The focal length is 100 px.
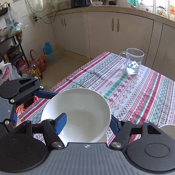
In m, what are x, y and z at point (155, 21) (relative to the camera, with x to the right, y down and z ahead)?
(0.562, -0.562, 0.557)

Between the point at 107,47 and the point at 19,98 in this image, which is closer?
the point at 19,98

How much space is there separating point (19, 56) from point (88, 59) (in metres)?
1.016

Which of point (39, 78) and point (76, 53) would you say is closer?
point (39, 78)

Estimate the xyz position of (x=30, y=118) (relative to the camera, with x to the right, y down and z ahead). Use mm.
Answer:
(-202, 109, 302)

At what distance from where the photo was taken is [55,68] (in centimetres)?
149.7

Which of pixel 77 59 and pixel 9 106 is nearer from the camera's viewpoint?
pixel 9 106

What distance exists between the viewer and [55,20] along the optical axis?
4.451ft

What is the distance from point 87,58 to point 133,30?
2.733 ft

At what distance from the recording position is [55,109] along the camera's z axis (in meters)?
0.150

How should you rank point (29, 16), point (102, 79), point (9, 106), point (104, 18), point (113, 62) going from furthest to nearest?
1. point (29, 16)
2. point (104, 18)
3. point (113, 62)
4. point (102, 79)
5. point (9, 106)

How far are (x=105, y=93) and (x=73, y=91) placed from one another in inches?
8.58

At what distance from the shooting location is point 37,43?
1.461m

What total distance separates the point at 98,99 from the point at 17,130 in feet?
0.385

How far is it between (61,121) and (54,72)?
142.2 centimetres

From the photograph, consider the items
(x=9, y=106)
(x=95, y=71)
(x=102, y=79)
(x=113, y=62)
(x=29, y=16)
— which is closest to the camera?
(x=9, y=106)

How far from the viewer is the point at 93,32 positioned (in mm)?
1088

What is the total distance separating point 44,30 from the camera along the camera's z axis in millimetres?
1435

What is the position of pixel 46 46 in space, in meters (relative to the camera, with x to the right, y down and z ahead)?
(-0.660, -0.678, 1.453)

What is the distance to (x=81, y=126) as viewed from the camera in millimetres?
150

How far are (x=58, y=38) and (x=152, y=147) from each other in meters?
1.917

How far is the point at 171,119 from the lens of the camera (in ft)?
0.794

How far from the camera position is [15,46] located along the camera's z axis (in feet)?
3.503
